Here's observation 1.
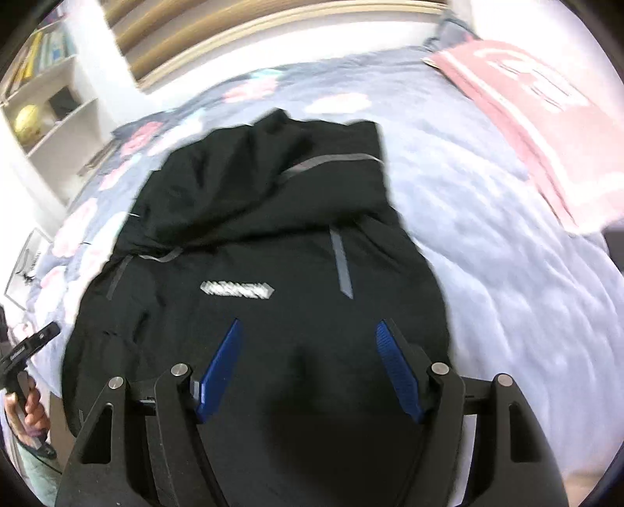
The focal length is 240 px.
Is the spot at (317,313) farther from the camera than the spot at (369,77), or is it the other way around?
The spot at (369,77).
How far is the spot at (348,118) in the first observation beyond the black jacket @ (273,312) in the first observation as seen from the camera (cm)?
22.0cm.
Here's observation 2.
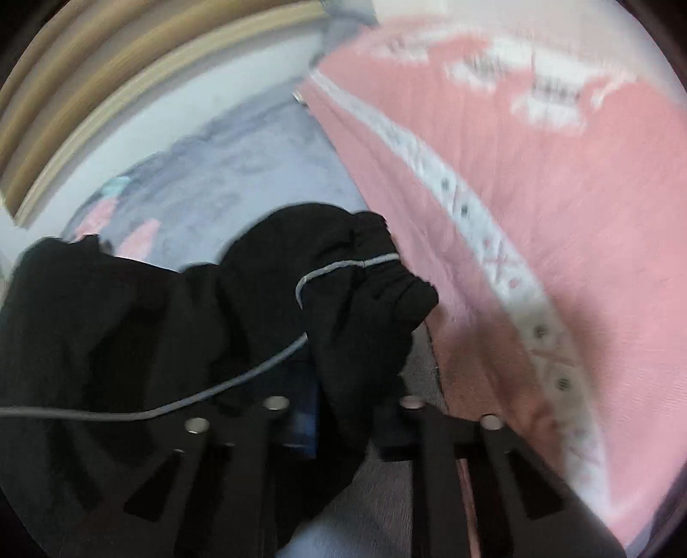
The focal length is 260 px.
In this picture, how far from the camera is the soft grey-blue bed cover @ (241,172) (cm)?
32.4cm.
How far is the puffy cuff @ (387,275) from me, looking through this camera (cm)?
11.7cm.
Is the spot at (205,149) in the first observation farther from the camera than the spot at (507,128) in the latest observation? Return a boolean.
True
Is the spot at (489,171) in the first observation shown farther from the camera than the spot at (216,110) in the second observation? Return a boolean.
False
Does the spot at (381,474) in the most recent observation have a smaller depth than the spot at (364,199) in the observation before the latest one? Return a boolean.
True
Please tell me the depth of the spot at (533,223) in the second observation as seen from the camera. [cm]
8.7cm.
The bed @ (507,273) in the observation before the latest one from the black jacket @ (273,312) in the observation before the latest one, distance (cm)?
22.5cm.
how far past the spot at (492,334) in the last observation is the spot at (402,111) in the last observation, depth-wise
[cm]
6.6cm.
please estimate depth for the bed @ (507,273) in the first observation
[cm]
17.7cm.
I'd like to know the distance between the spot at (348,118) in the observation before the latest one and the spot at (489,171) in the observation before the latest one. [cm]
28.5cm.
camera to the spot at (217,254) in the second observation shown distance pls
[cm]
22.6cm.
